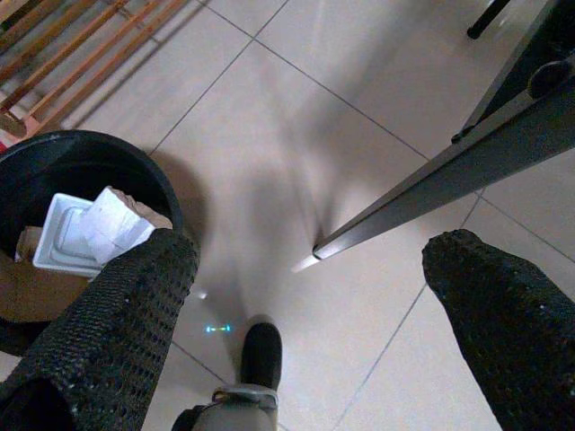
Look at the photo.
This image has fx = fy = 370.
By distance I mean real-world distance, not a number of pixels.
Now find how far the spot at (273, 320) is from the spot at (148, 174). Answer in a sentence.
Answer: As the crow flies, the spot at (148, 174) to the spot at (273, 320) is 32.7 cm.
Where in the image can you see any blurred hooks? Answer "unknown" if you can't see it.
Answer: unknown
